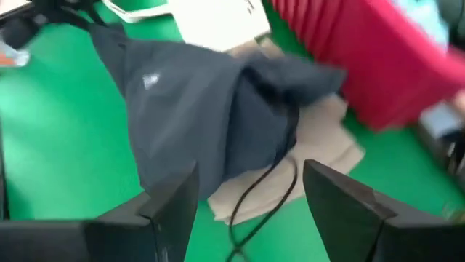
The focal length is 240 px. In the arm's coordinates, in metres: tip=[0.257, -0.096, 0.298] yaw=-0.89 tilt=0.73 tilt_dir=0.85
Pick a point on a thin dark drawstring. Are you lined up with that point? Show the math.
Thin dark drawstring: at (293, 181)
Spot straight below the gripper: (264, 206)
Gap right in the picture ≈ 0.050 m
Gap up in the picture ≈ 0.039 m
Picture right, in the arm's axes = (cos(yaw), sin(yaw)) = (cos(-0.89), sin(-0.89)) = (0.629, -0.777)
Picture up, in the arm's axes = (-sin(yaw), cos(yaw)) = (0.777, 0.629)
Move = gap right × picture right + gap up × picture up = 0.050 × (0.629, -0.777) + 0.039 × (0.777, 0.629) = (0.062, -0.014) m
Goal = tip + move = (0.257, -0.096) + (0.062, -0.014) = (0.319, -0.110) m
Distance to move = √(0.062² + (-0.014)²) = 0.064 m
Lined up (within 0.02 m)? 0.064 ≥ 0.02, so no
